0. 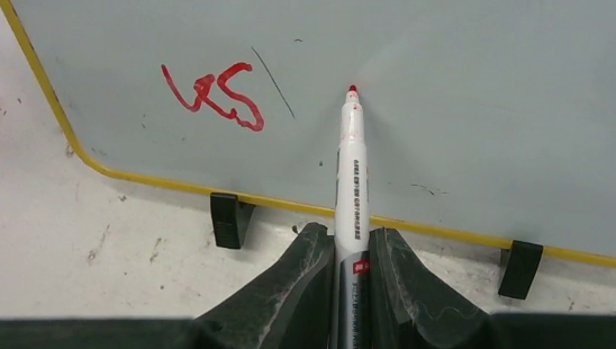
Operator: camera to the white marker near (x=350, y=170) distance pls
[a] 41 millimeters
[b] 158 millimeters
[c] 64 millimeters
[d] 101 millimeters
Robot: b
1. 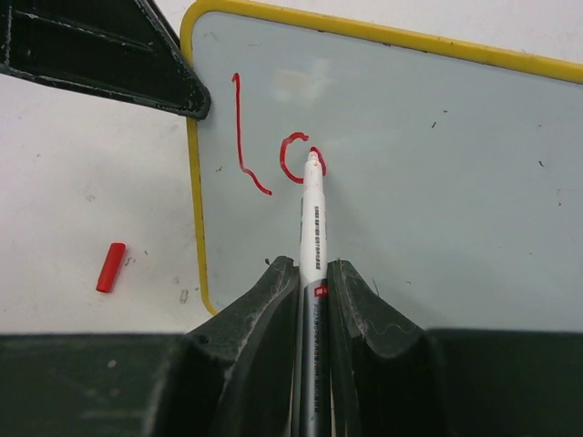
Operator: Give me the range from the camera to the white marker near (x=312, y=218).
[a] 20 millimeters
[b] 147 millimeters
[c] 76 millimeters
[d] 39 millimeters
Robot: b
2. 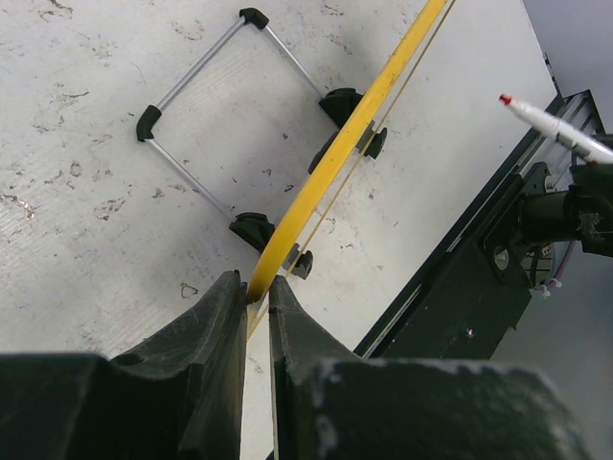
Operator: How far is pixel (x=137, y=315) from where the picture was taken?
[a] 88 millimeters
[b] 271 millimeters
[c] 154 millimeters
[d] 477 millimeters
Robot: b
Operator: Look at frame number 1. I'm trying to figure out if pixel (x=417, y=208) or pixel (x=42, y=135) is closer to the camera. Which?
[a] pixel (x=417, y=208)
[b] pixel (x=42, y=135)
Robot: a
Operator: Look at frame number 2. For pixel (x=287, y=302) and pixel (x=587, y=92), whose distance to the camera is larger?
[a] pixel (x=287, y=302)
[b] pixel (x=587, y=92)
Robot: b
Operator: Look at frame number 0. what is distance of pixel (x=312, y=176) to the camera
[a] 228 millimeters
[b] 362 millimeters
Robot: a
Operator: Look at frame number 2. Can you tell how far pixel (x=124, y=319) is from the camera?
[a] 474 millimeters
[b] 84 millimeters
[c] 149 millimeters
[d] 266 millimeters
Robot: d
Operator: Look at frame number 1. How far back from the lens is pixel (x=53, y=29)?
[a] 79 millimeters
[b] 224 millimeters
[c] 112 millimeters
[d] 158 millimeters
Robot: d
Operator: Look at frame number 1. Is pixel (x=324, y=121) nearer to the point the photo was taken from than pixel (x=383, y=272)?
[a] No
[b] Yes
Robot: b
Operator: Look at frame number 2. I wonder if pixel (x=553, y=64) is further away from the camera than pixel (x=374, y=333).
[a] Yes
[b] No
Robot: a
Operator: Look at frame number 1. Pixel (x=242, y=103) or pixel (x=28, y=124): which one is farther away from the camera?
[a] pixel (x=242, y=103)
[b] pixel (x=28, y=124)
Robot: b
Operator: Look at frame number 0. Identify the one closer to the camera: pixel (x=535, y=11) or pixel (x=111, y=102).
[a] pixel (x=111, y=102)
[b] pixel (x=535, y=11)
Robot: b
